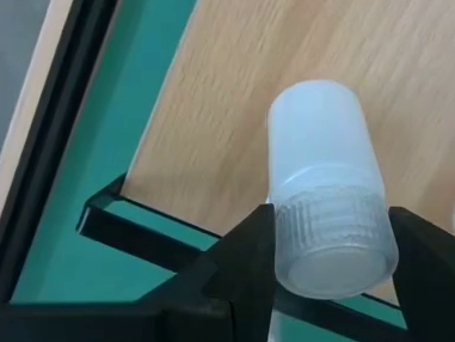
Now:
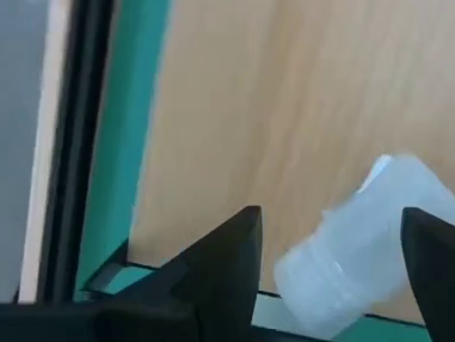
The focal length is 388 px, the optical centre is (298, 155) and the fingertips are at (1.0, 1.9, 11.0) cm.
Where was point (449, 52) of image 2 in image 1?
[441, 59]
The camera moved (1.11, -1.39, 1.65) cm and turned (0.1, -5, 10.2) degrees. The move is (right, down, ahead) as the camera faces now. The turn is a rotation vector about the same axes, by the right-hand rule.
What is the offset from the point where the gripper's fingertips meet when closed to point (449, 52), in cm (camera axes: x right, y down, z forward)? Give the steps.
Match in image 1: (441, 59)
Lens distortion: small
With the camera's turn undone = (441, 59) rotated by (-0.1, 5, -10.2) degrees = (460, 29)
Disparity in y = 29 - 52 = -23 px
Pixels from centre = 29 - 155 = -126 px
Depth = (focal length · move down - pixels from centre · move ahead) / disparity = (388 · (-1.39) - (-126) · 1.65) / (-23) = (-539.32 - (-207.9)) / (-23) = -331.42 / (-23) = 14.4 cm
Right of the camera = (x - centre x) · depth / focal length = (449 - 298) · 14.4 / 388 = 5.6 cm
Down from the camera = (y - centre y) · depth / focal length = (52 - 155) · 14.4 / 388 = -3.8 cm
Offset = (right, down, depth) - fingertips = (5.6, -3.8, 14.4) - (1.0, 1.9, 11.0) = (4.6, -5.7, 3.4) cm
Between the fingers? no
